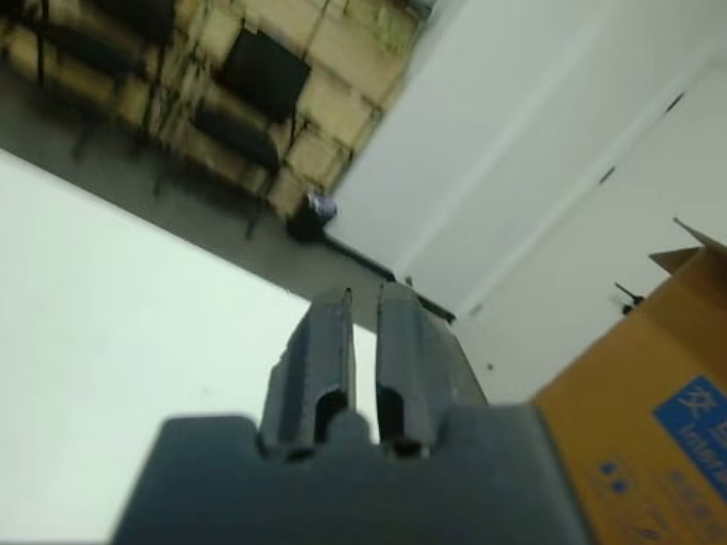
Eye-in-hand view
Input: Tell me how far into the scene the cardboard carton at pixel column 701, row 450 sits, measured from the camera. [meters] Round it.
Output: 1.40m
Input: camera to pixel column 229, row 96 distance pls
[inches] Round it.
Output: 98in
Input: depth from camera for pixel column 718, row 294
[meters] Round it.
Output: 1.66m
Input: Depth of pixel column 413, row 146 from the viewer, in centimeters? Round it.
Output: 269cm
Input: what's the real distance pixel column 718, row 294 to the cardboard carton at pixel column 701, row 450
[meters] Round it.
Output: 0.62m
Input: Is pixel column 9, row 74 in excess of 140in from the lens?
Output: No
